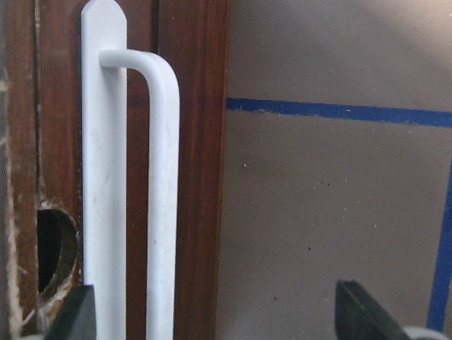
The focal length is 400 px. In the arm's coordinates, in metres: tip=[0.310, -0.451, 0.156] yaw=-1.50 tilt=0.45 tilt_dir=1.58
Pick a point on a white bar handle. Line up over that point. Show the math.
White bar handle: pixel (162, 197)
Spot straight below the gripper: (290, 207)
Offset right in the picture: about -0.018 m
Offset up in the picture: about 0.038 m
Picture right, in the arm's axes = (cos(yaw), sin(yaw)) = (cos(-1.50), sin(-1.50)) = (0.071, -0.997)
Picture up, in the arm's axes = (-sin(yaw), cos(yaw)) = (0.997, 0.071)
Move = offset right * picture right + offset up * picture up = -0.018 * (0.071, -0.997) + 0.038 * (0.997, 0.071) = (0.037, 0.021) m
Target = tip + move = (0.310, -0.451) + (0.037, 0.021) = (0.347, -0.430) m
Distance to move = sqrt(0.037^2 + 0.021^2) = 0.043 m
Lined up to begin with (within 0.02 m)? 0.043 >= 0.02, so no
